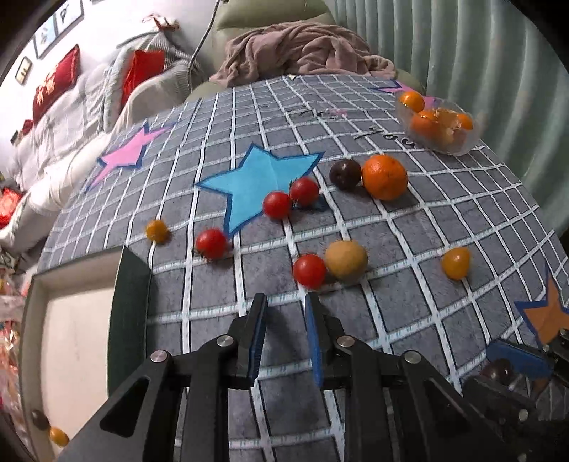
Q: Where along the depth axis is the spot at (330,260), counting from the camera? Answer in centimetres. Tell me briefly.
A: In camera coordinates, the spot at (330,260) has a depth of 12.5 cm.
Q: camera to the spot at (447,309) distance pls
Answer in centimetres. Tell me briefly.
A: From the viewpoint of this photo, the spot at (447,309) is 11.1 cm away.
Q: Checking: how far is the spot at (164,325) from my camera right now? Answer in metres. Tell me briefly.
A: The camera is separated from the spot at (164,325) by 0.125 m.
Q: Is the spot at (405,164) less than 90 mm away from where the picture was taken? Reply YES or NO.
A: NO
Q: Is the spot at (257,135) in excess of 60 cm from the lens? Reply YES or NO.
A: NO
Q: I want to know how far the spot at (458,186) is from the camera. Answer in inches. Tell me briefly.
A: Seen from the camera, the spot at (458,186) lies at a depth of 6.8 in.
